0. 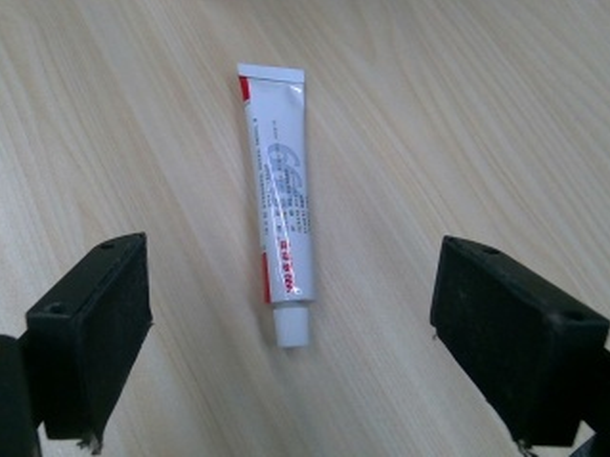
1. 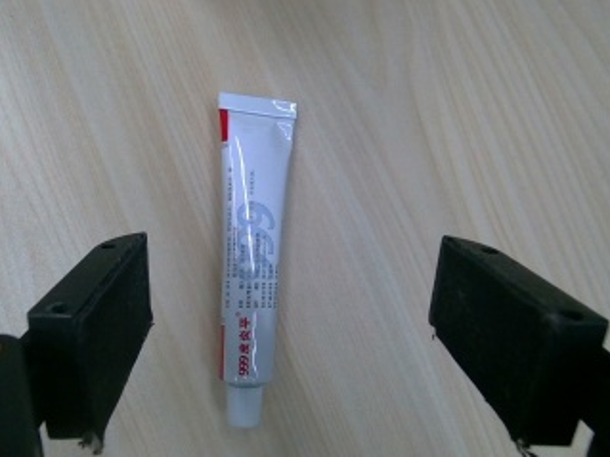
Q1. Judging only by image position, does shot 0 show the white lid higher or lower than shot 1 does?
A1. Higher.

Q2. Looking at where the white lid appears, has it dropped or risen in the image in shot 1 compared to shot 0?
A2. Dropped.

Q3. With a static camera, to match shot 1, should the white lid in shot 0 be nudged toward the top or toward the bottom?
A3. Toward the bottom.

